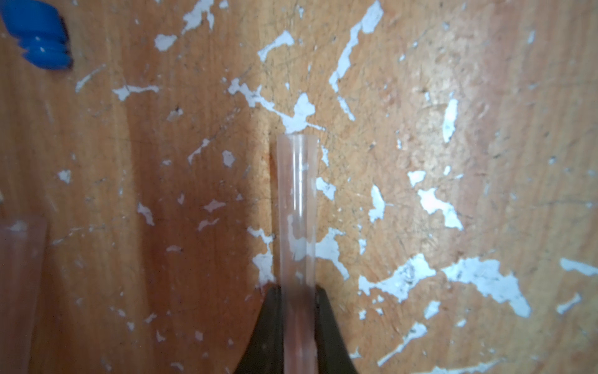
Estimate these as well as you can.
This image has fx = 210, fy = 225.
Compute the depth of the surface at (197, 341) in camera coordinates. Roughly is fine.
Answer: 0.11 m
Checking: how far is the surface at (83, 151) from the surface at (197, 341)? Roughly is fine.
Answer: 0.10 m
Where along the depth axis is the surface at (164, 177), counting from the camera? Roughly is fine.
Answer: 0.10 m
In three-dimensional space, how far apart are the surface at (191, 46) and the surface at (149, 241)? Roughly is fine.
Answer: 0.09 m
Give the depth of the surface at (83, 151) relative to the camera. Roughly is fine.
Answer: 0.10 m
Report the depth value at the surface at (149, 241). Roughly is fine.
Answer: 0.10 m
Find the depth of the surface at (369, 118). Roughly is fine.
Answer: 0.08 m
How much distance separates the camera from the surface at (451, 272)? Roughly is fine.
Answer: 0.09 m
